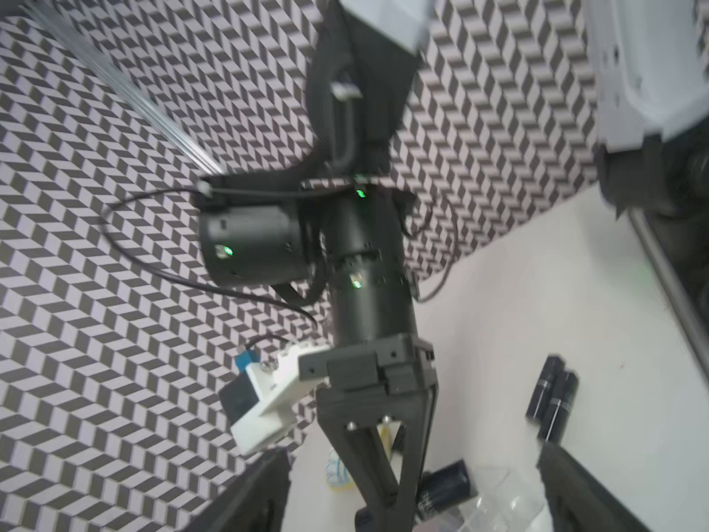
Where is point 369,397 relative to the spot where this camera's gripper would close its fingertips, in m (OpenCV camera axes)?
(-0.006, 0.013, 0.072)

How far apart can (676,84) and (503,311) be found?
30.0cm

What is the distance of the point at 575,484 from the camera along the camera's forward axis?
6.2cm

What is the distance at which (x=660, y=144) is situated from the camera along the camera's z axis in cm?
18.8

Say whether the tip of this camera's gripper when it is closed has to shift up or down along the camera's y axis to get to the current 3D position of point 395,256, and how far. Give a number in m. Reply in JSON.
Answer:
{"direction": "up", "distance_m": 0.062}

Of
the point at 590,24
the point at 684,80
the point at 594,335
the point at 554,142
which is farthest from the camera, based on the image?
the point at 554,142

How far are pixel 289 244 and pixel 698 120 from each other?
0.953 feet

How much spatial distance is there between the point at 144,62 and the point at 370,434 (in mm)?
884

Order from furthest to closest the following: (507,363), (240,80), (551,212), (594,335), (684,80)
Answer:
(240,80) > (551,212) > (507,363) > (594,335) > (684,80)

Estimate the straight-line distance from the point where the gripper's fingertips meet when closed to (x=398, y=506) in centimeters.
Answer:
9.7

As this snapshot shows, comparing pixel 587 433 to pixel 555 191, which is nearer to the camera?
pixel 587 433

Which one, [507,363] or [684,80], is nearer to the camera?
[684,80]

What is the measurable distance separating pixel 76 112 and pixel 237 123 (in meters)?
0.283

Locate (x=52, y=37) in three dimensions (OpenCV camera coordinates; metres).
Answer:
(-0.585, -0.420, 0.737)

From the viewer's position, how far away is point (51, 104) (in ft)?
2.255

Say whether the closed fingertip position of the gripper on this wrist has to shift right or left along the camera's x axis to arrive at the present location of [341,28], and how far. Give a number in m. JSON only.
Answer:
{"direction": "left", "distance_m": 0.020}

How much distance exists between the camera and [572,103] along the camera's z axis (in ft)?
1.558

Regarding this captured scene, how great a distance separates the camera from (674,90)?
0.582 ft

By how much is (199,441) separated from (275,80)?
2.194ft

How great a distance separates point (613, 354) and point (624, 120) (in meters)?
0.200

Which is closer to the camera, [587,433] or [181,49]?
[587,433]

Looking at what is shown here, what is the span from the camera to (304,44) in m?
0.585

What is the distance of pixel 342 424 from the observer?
16.5 cm

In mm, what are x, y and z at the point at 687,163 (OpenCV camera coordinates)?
(244, -73, 187)

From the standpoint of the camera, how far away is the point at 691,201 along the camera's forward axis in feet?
0.653

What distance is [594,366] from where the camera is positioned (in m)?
0.262

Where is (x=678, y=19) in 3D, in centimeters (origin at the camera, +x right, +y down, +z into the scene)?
(21.0, -15.2, 17.2)
